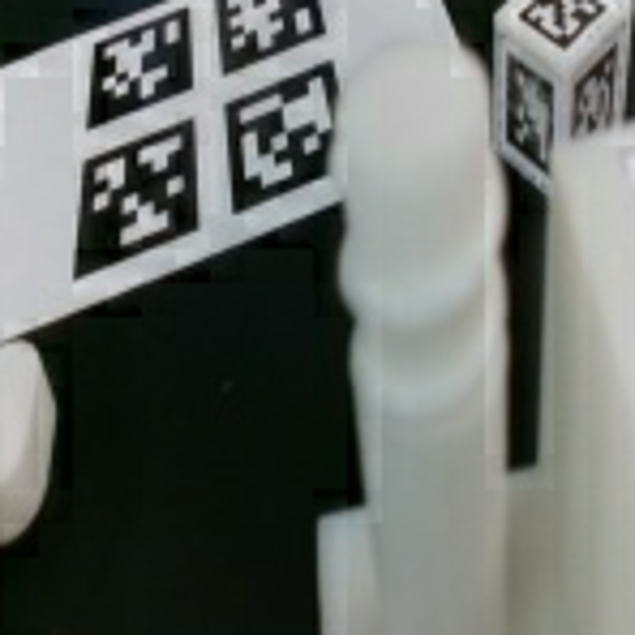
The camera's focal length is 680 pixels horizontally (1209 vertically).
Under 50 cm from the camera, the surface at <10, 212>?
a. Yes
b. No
a.

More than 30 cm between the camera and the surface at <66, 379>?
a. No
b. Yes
a.

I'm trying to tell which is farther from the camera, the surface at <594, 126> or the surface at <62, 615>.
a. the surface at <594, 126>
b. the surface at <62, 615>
a.

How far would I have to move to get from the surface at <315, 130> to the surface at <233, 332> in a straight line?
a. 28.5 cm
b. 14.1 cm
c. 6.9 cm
c.

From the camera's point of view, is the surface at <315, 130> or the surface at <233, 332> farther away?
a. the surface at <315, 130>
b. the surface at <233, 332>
a.

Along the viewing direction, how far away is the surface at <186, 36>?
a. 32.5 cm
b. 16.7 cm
a.

